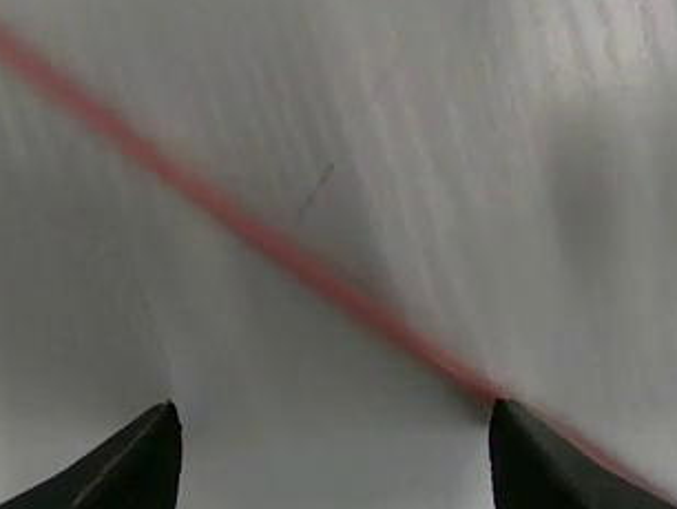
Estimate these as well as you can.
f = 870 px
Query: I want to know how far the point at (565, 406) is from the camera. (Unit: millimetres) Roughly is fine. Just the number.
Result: 153
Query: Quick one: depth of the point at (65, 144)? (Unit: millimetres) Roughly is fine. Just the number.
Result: 140
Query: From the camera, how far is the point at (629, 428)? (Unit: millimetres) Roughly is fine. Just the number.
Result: 154
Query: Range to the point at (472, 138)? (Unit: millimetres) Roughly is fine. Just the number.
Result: 142
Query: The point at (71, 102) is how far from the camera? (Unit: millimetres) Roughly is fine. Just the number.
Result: 138
